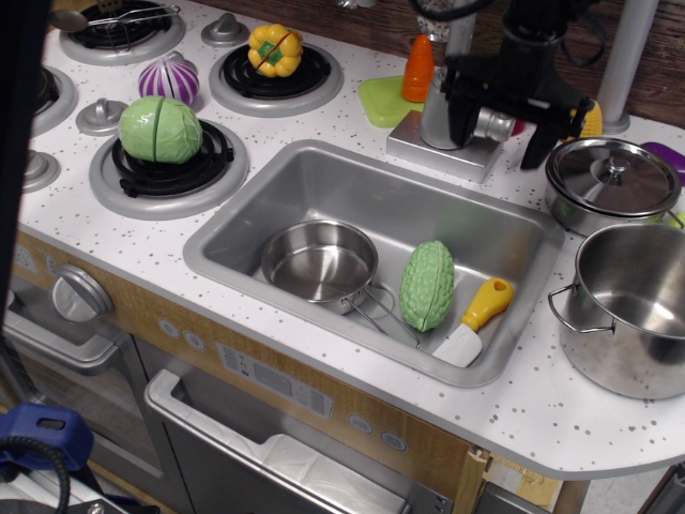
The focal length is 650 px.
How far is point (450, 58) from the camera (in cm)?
45.0
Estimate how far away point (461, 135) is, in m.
0.483
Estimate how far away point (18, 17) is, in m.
0.134
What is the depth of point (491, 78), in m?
0.439
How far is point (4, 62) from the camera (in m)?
0.137
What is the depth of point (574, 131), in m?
0.441
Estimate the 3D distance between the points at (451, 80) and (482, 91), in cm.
2.3
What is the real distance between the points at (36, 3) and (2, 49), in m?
0.012
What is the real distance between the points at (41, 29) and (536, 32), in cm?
31.8
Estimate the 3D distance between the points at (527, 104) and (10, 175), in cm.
37.4
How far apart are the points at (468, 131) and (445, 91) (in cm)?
4.0
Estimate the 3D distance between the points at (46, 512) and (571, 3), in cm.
36.2
